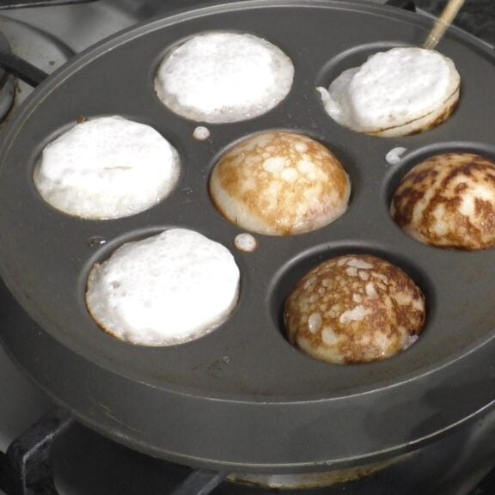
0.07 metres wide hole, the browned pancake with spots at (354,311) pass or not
Yes
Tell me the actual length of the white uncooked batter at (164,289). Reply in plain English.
The physical length of the white uncooked batter at (164,289) comes to roughly 0.054 metres.
